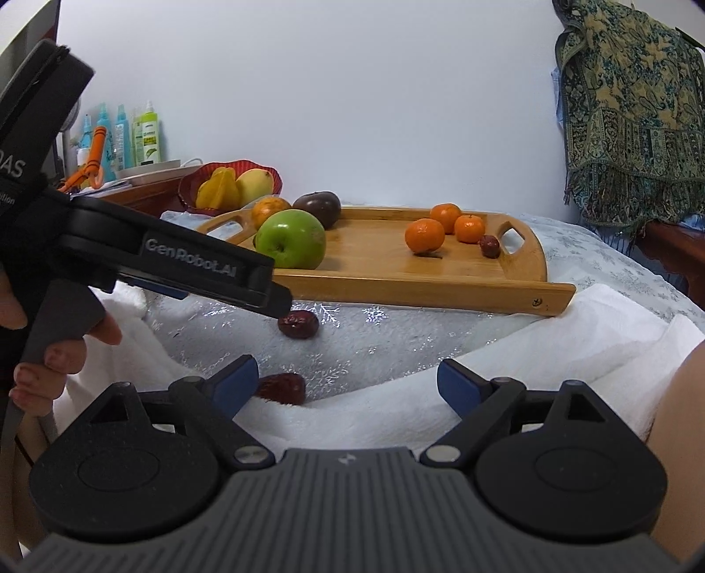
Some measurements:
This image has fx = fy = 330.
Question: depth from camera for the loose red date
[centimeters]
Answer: 22.1

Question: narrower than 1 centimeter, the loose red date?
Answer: No

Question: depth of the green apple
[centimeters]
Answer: 25.8

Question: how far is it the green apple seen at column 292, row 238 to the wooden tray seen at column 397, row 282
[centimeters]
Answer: 9.0

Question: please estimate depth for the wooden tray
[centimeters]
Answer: 23.3

